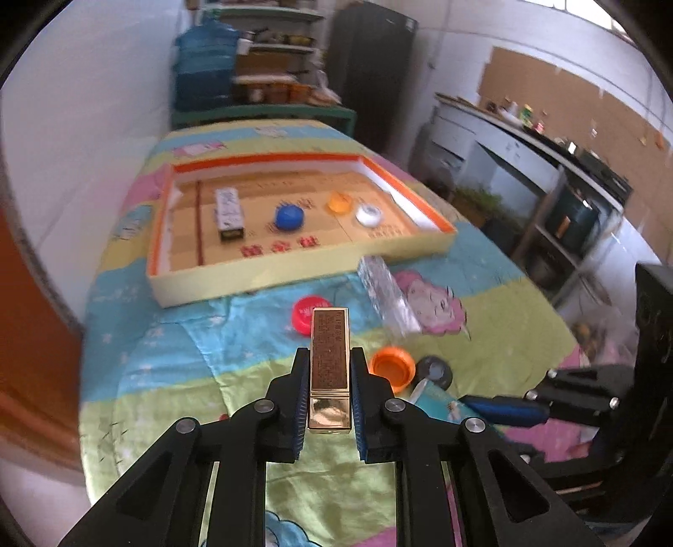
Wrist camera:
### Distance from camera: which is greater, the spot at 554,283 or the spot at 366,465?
the spot at 554,283

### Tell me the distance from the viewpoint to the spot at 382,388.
0.091 metres

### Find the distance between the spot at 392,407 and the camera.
0.077 metres

